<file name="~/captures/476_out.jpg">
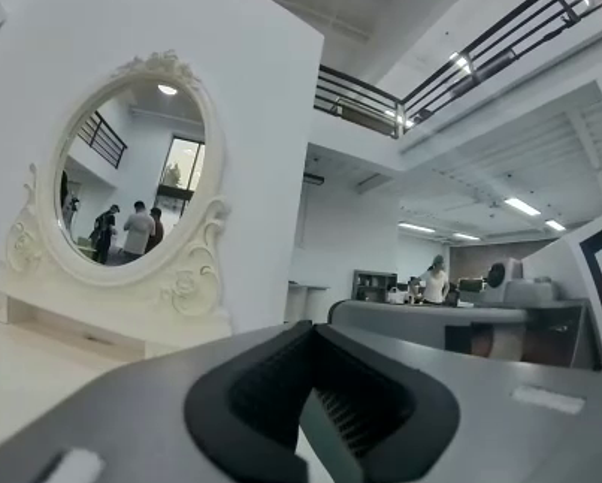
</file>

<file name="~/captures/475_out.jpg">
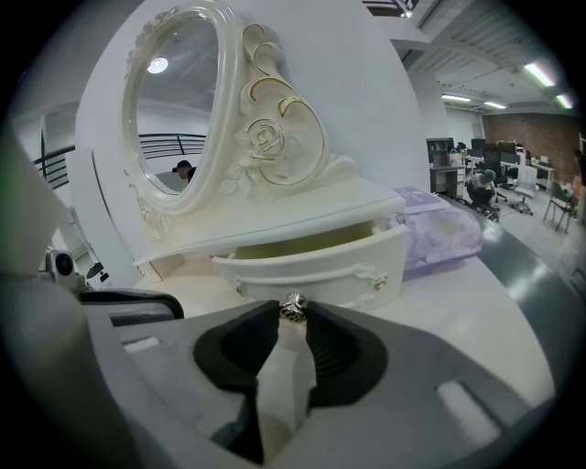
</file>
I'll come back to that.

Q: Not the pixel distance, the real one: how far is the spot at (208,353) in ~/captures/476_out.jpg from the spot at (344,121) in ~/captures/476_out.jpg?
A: 2916 mm
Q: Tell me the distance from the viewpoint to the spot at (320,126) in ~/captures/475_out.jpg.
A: 164 mm
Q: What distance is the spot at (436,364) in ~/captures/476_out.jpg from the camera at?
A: 66 mm
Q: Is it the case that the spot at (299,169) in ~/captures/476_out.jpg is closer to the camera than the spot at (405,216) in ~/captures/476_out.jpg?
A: yes
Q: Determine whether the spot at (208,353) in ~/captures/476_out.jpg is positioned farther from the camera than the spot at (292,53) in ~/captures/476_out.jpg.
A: no
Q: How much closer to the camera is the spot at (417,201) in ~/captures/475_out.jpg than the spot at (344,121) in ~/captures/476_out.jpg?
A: 2379 mm
